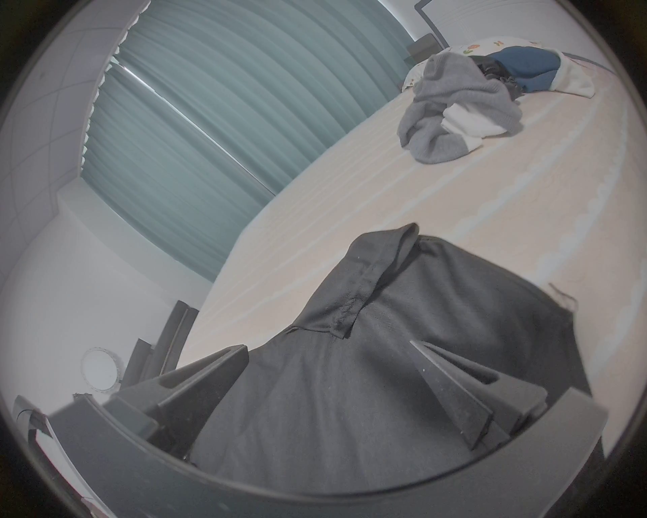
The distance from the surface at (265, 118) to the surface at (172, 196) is 1.225 m.
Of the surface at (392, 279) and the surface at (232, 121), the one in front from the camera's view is the surface at (392, 279).
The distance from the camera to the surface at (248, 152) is 1.215 m.
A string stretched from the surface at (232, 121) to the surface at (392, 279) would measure 1.584 m.
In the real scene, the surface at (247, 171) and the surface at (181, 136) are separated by 0.703 m, point to point.
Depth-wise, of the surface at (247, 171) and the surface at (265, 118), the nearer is the surface at (265, 118).
